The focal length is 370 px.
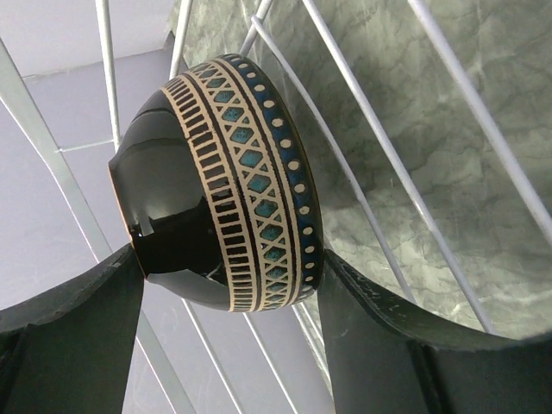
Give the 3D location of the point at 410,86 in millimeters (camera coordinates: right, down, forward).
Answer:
(44, -40, 127)

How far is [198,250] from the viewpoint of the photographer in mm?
115

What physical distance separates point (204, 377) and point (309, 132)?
10.61 inches

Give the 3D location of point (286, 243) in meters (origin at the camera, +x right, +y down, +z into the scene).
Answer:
(0.003, 0.011, 0.116)

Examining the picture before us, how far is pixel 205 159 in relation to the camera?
110 millimetres

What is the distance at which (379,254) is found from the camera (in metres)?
0.181

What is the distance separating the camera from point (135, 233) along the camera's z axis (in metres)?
0.120

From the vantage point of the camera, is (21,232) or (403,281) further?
(21,232)

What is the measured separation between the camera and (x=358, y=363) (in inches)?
3.53

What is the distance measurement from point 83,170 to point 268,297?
25.1 centimetres

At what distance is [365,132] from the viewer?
15.4cm

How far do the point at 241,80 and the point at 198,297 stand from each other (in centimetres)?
7.4

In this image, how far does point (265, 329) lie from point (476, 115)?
1.019ft

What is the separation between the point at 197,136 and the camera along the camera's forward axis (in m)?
0.111

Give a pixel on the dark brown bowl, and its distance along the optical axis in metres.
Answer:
(230, 172), 0.109 metres

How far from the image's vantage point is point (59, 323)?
7.1 centimetres

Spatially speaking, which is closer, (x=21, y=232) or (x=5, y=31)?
(x=5, y=31)

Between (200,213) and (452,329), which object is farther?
(200,213)
